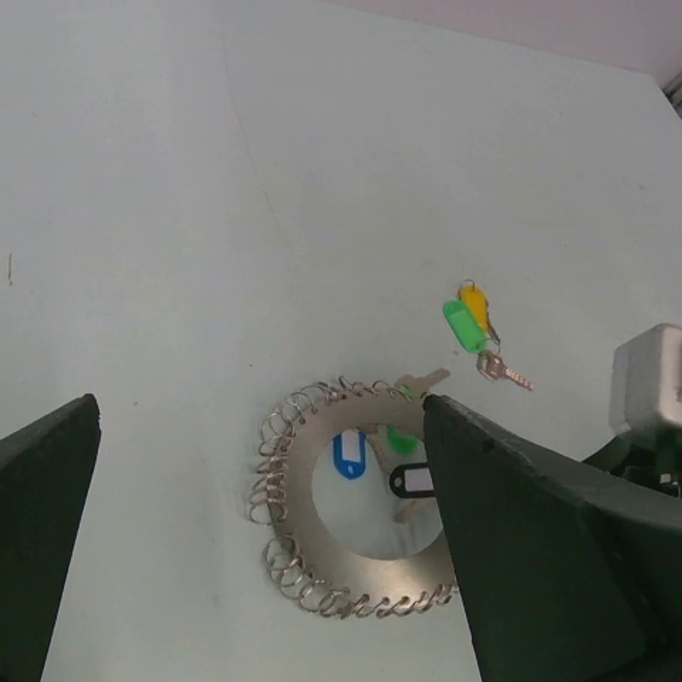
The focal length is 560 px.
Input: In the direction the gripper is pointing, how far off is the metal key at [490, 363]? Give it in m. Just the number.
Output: 0.189
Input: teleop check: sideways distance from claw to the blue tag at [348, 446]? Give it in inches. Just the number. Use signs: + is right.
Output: +2.2
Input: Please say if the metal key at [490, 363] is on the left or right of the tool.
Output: right
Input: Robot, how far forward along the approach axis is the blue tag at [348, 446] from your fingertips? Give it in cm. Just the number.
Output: 10.0
